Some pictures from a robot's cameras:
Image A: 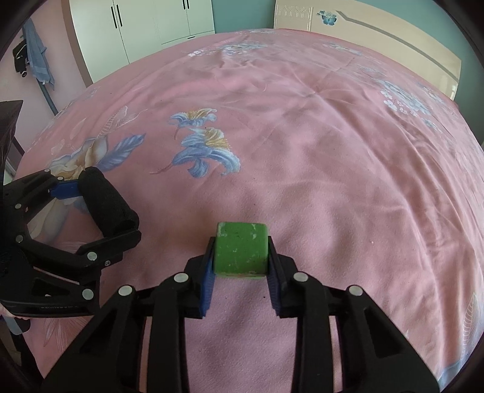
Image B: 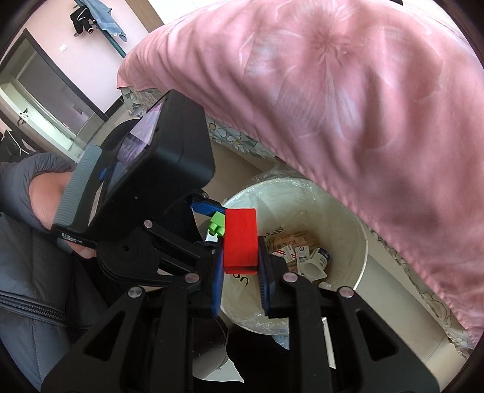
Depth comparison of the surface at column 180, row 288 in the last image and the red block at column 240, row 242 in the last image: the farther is the red block at column 240, row 242 in the last image.
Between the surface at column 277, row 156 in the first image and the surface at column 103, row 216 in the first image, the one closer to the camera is the surface at column 103, row 216 in the first image.
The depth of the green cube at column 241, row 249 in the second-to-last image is 98 mm.
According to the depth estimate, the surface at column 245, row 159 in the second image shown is 648 mm from the camera.
